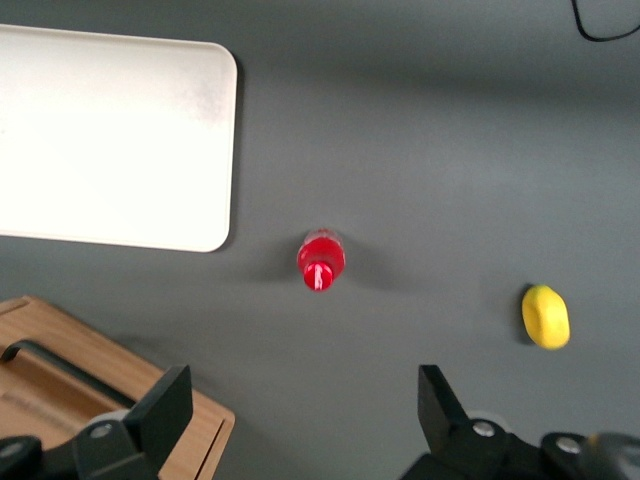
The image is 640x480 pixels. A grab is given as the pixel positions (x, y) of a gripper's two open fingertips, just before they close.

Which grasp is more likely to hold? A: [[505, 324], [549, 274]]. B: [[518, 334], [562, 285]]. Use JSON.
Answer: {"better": "B", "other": "slips"}

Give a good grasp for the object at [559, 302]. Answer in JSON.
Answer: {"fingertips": [[514, 332], [572, 300]]}

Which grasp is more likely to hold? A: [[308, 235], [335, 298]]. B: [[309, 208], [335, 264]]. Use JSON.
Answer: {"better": "A", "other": "finger_hits_object"}

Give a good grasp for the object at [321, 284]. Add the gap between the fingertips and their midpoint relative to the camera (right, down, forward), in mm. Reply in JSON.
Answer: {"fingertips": [[301, 237], [341, 294]], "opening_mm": 69, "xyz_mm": [-3, 25, 374]}

